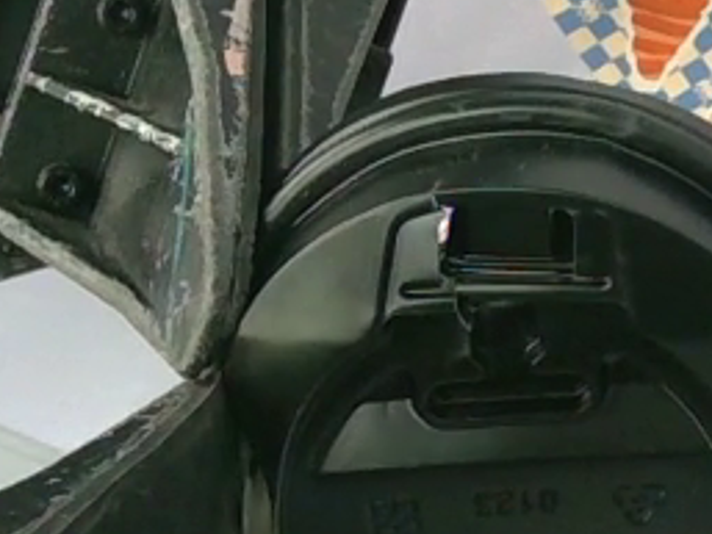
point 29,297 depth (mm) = 892
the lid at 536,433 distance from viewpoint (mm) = 143
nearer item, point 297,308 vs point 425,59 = point 297,308
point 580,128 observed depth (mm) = 141
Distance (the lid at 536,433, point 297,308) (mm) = 32
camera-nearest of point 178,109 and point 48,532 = point 48,532
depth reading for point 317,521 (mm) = 151
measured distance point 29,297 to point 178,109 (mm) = 729
